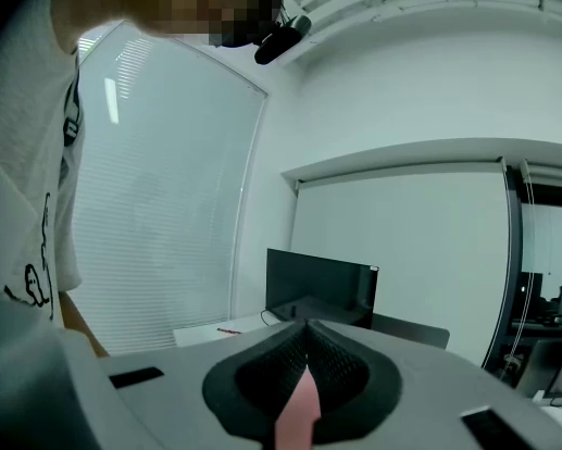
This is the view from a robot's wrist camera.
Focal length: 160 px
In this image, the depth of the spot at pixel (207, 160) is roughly 0.98 m.
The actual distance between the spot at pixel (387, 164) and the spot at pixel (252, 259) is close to 1.08 m.
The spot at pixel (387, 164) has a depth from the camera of 0.82 m.
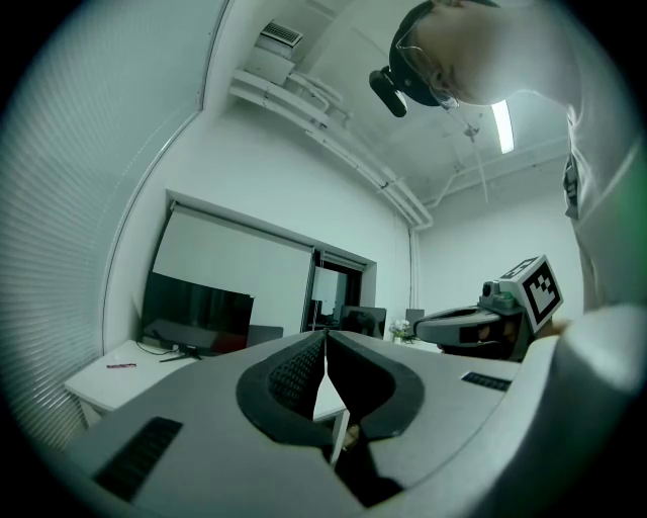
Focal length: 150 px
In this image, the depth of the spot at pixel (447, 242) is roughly 2.49 m.
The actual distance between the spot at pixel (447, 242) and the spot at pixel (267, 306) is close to 3.24 m.
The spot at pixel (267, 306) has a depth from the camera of 1.30 m.
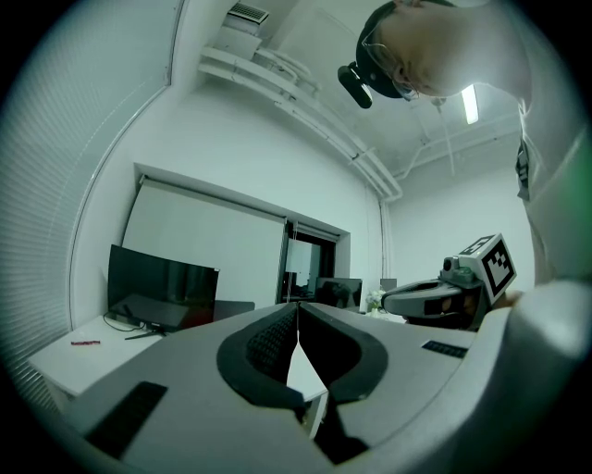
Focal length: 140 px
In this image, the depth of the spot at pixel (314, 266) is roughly 1.80 m.
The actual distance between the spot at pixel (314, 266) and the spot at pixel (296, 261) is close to 0.31 m.
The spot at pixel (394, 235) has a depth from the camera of 2.59 m.
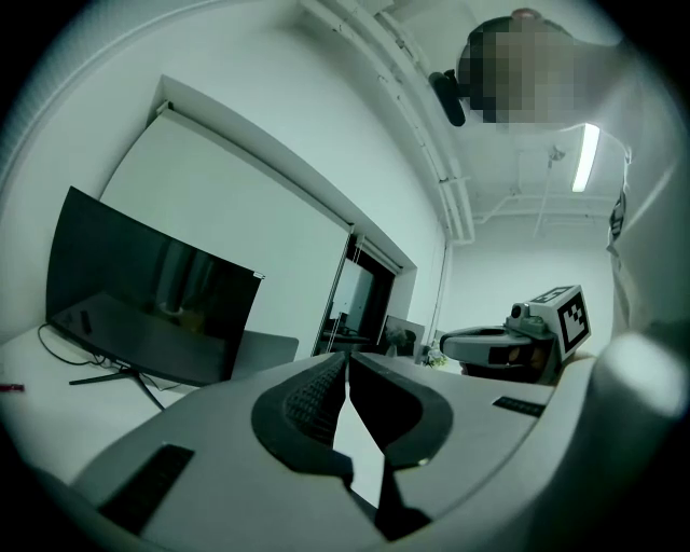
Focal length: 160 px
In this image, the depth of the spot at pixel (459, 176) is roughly 1.48 m.
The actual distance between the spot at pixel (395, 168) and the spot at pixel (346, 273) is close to 1.09 m.
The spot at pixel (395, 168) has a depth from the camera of 1.35 m.
